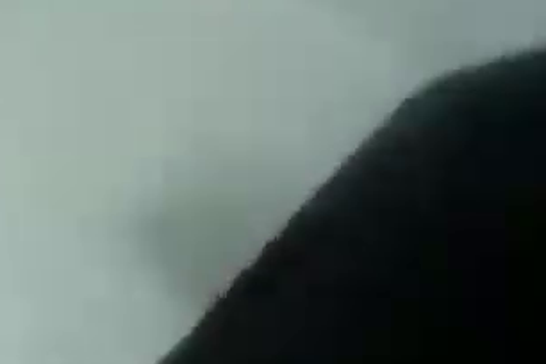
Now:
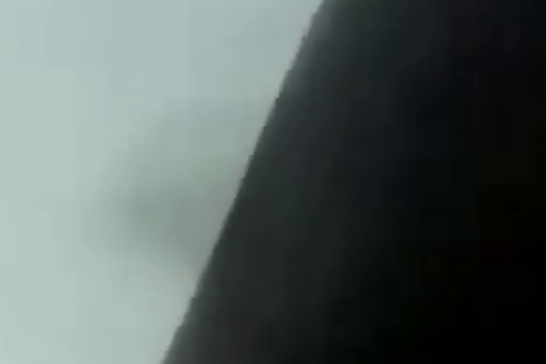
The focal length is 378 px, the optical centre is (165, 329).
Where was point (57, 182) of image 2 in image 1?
[99, 178]
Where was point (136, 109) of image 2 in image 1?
[195, 134]
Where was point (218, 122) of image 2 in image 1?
[269, 172]
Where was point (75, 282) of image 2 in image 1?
[85, 276]
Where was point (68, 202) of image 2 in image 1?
[103, 200]
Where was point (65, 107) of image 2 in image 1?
[129, 109]
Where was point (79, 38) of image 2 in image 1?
[165, 47]
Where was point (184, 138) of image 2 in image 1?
[232, 176]
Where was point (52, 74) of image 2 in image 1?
[128, 72]
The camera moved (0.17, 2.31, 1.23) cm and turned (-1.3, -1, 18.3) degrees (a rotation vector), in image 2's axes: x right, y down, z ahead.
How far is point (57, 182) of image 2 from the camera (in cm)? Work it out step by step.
In image 1: (99, 178)
Lens distortion: too large to triangulate
Depth ≈ 59.9 cm
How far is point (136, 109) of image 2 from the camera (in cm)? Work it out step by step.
In image 1: (195, 134)
Lens distortion: too large to triangulate
Depth ≈ 52.0 cm
